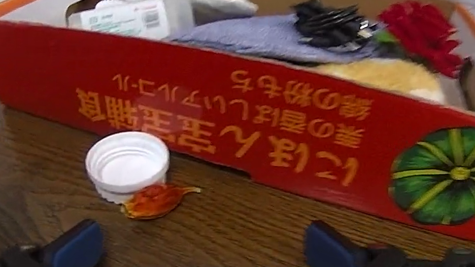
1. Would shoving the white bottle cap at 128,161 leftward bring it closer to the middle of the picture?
no
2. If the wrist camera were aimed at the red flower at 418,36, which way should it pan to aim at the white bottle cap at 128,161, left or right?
left
